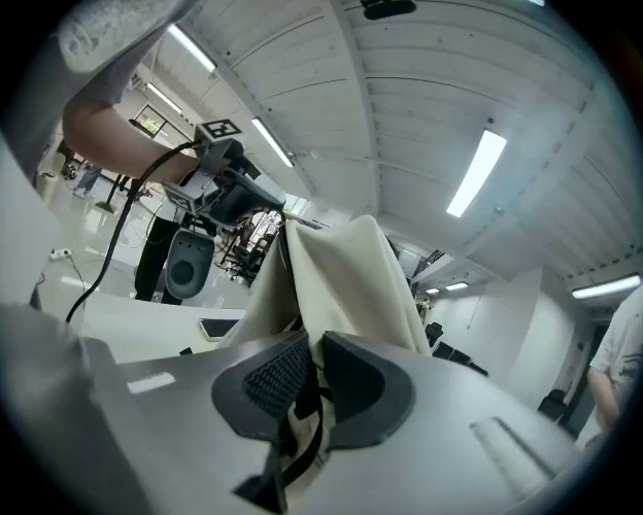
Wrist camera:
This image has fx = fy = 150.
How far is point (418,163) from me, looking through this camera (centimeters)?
about 167.8 cm
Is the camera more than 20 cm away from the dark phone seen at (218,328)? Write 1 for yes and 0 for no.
1
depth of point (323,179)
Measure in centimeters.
about 336.6 cm
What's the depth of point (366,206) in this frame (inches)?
about 135.2 in
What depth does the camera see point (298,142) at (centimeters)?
about 252.6 cm
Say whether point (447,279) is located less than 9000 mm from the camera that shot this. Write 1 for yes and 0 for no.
1
